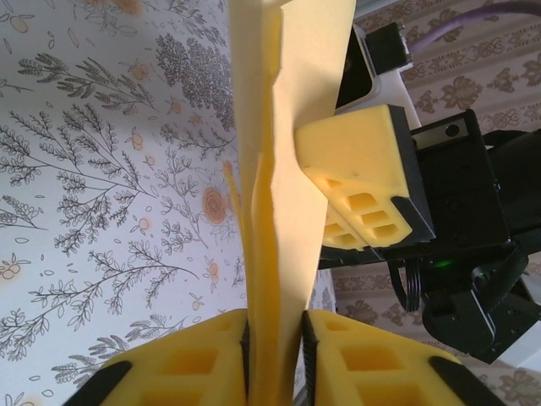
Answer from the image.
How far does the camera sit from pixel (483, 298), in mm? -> I'd say 217mm.
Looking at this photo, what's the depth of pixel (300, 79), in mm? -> The camera is 105mm from pixel (300, 79).
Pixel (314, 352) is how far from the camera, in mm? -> Around 72mm.
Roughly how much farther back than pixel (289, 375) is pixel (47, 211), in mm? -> Pixel (47, 211) is 114mm farther back.
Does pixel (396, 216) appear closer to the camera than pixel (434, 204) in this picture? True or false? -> True.
